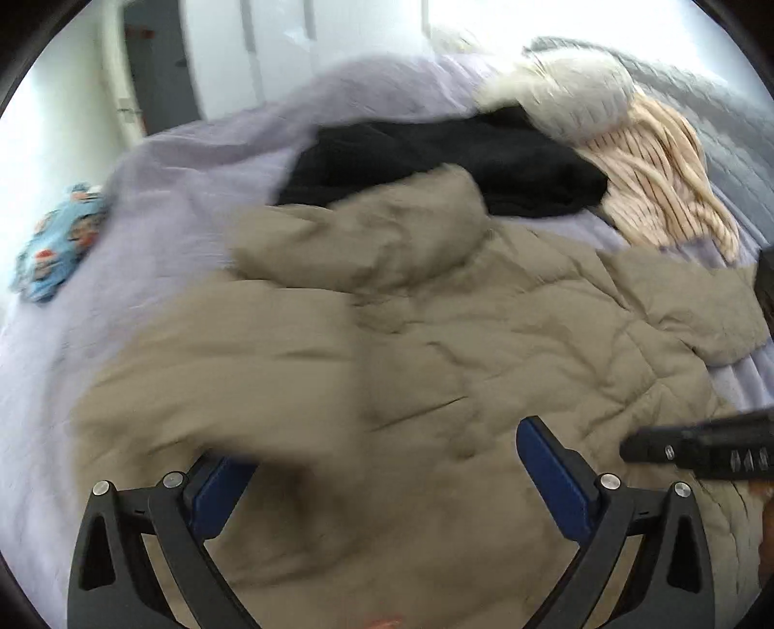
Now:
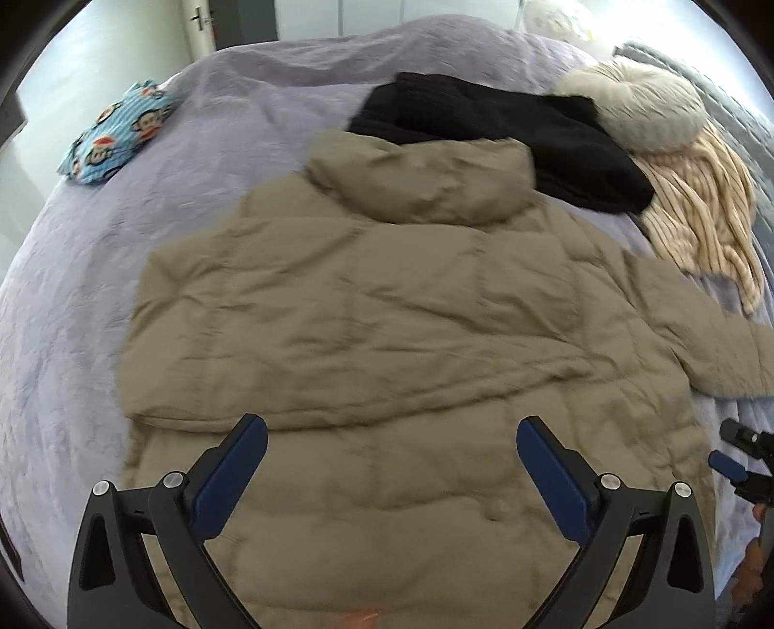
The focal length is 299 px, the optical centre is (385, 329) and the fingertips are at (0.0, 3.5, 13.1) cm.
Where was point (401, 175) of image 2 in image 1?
[333, 245]
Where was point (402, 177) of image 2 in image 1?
[336, 248]
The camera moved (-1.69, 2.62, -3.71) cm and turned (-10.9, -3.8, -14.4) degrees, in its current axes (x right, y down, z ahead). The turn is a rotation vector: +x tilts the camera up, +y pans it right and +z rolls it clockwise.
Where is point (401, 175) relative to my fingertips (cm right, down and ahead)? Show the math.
In image 1: (333, 245)
Lens distortion: too large to triangulate
Depth: about 24.4 cm
Right of the camera: about 1.4 cm
Down from the camera: about -13.9 cm
From the fingertips = (right, down, depth) - fingertips = (1.4, -13.9, 24.4) - (0.0, 3.5, 13.1) = (1.4, -17.4, 11.3) cm
Would closing now pinch that exact spot? no
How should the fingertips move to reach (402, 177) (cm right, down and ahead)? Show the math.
In image 1: (336, 248)
Lens distortion: too large to triangulate
Depth: about 24.4 cm
Right of the camera: about 1.5 cm
Down from the camera: about -13.6 cm
From the fingertips = (right, down, depth) - fingertips = (1.5, -13.6, 24.4) - (0.0, 3.5, 13.1) = (1.5, -17.1, 11.3) cm
Would closing now pinch that exact spot? no
